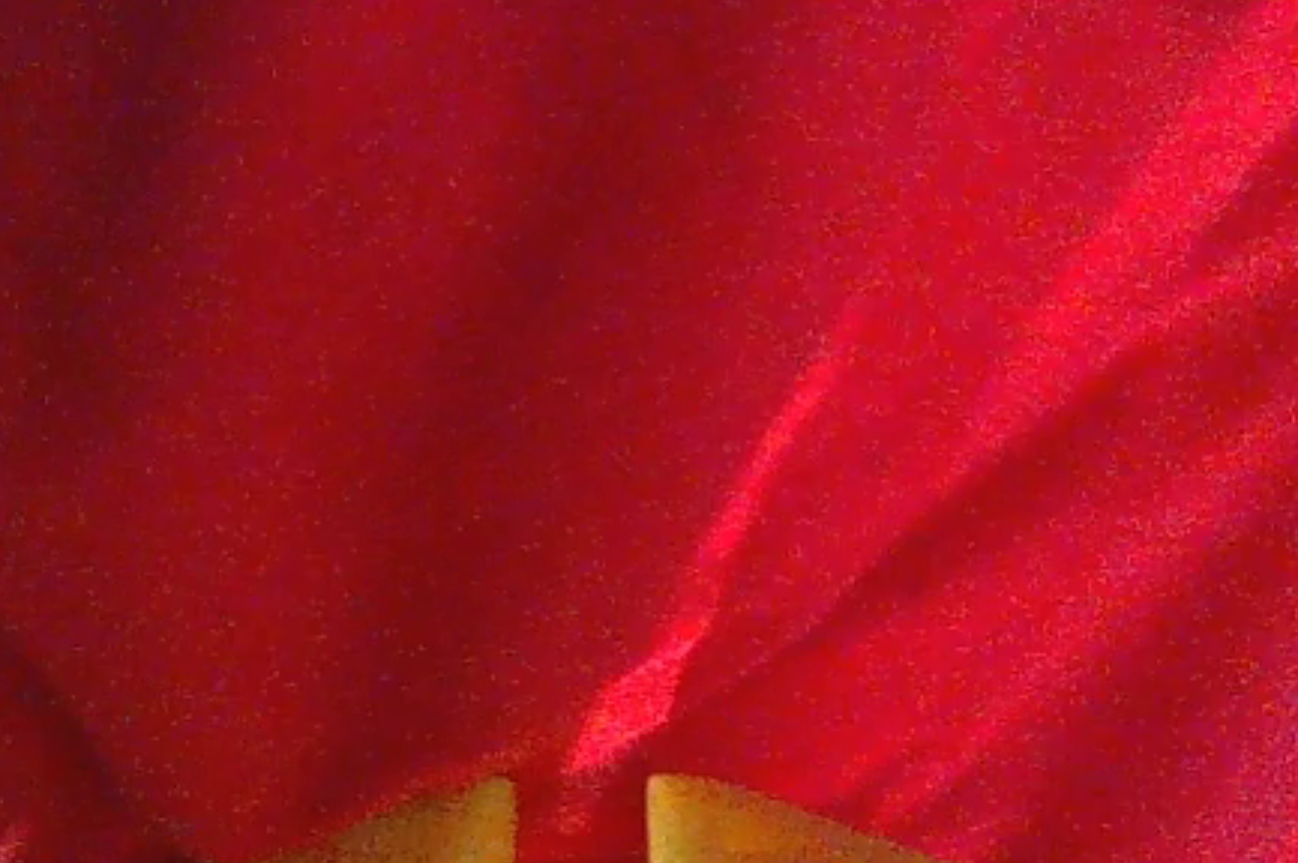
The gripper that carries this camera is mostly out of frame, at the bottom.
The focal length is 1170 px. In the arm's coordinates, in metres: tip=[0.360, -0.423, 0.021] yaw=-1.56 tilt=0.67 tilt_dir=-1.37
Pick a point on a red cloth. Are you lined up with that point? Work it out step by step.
Red cloth: at (346, 253)
Spot straight below the gripper: (570, 831)
Error right in the picture ≈ -0.015 m
Error up in the picture ≈ 0.049 m
Picture right, in the arm's axes = (cos(yaw), sin(yaw)) = (cos(-1.56), sin(-1.56)) = (0.011, -1.000)
Picture up, in the arm's axes = (-sin(yaw), cos(yaw)) = (1.000, 0.011)
Move = error right * picture right + error up * picture up = -0.015 * (0.011, -1.000) + 0.049 * (1.000, 0.011) = (0.049, 0.016) m
Target = tip + move = (0.360, -0.423) + (0.049, 0.016) = (0.409, -0.407) m
Length of the move = sqrt(0.049^2 + 0.016^2) = 0.052 m
Lined up (within 0.02 m)? 0.052 >= 0.02, so no
